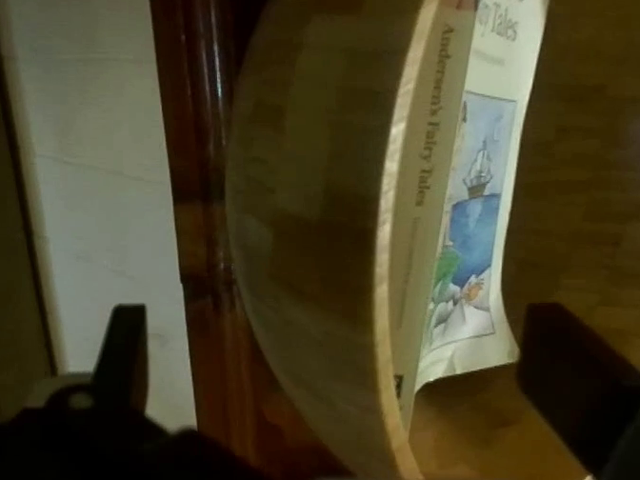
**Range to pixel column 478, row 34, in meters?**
0.280 m

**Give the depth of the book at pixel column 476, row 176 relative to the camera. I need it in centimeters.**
32.1 cm

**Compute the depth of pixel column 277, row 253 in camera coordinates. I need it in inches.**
8.5 in

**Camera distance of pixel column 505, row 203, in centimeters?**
35.3 cm

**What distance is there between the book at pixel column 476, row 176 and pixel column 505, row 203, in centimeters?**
3.9 cm

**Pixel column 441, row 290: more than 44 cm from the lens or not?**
no

